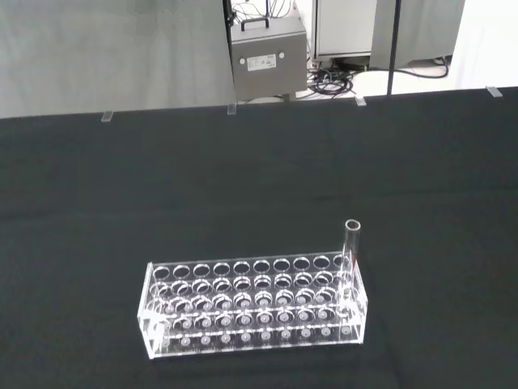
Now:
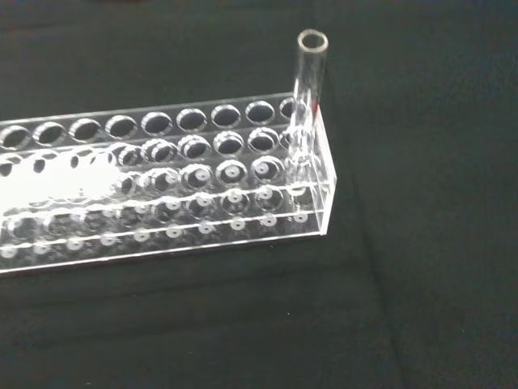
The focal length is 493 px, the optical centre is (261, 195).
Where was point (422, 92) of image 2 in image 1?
[423, 256]
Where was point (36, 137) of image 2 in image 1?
[193, 272]
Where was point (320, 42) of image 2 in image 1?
[356, 225]
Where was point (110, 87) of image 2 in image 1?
[221, 246]
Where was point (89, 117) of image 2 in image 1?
[222, 262]
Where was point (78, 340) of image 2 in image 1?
out of view
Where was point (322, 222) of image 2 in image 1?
[360, 333]
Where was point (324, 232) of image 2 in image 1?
[361, 341]
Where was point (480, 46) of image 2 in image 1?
[462, 228]
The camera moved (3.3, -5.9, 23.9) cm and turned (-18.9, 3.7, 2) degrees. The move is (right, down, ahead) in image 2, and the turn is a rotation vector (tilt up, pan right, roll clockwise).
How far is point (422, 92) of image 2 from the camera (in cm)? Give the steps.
In image 1: (423, 256)
Lens distortion: small
Without the rotation = (423, 256) rotated by (18.9, -3.7, -2) degrees = (390, 87)
Disparity in x = 390 - 422 = -32 px
Pixels from centre = 390 - 261 = 129 px
Depth = (focal length × move right - pixels from centre × move ahead) / disparity = (493 × 3.3 - 129 × 23.9) / (-32) = (1626.9 - 3083.1) / (-32) = -1456.2 / (-32) = 45.5 cm
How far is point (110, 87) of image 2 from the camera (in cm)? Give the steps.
In image 1: (221, 246)
Lens distortion: small
Without the rotation = (221, 246) rotated by (18.9, -3.7, -2) degrees = (186, 83)
Disparity in x = 186 - 110 = 76 px
Pixels from centre = 186 - 261 = -75 px
Depth = (focal length × move right - pixels from centre × move ahead) / disparity = (493 × 3.3 - (-75) × 23.9) / 76 = (1626.9 - (-1792.5)) / 76 = 3419.4 / 76 = 45.0 cm
